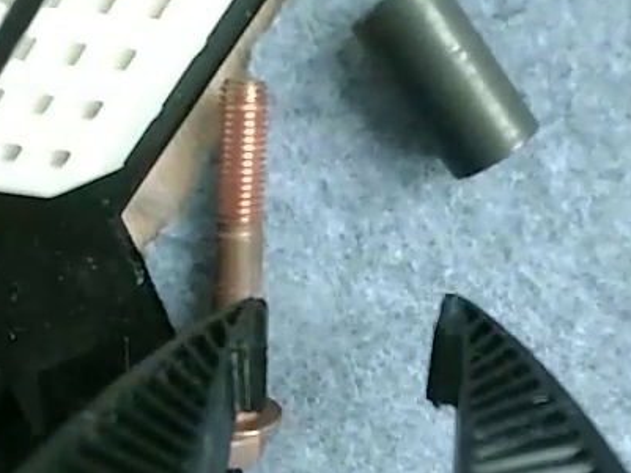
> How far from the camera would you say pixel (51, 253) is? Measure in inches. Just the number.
5.8
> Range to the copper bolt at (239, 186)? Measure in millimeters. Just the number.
135
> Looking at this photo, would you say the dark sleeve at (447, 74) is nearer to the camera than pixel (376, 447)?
Yes.
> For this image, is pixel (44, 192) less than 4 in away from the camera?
No.
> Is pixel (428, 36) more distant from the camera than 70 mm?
Yes.
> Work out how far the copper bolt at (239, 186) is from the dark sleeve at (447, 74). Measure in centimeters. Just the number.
4.4
